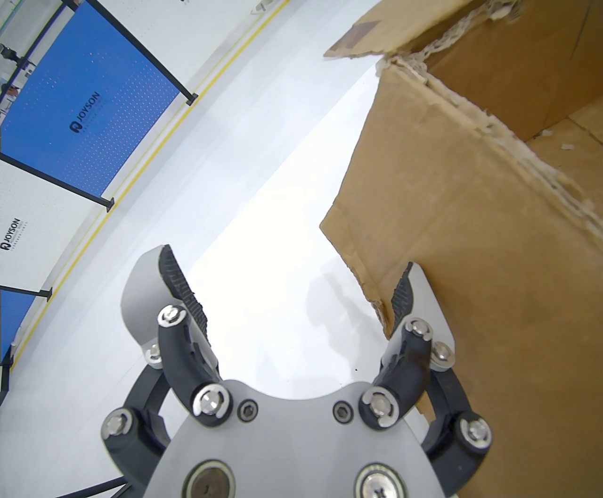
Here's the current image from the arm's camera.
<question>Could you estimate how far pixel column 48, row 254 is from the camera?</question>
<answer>229.1 centimeters</answer>
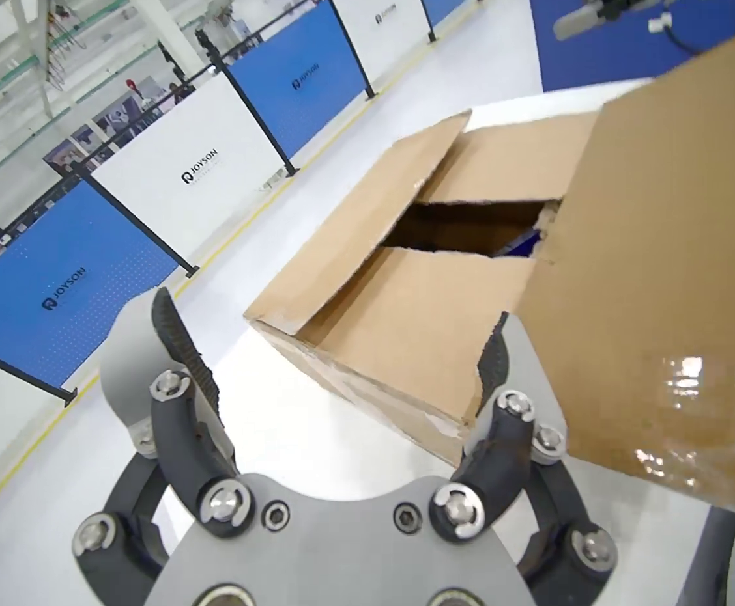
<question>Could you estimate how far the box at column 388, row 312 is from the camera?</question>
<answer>23.1 centimeters</answer>
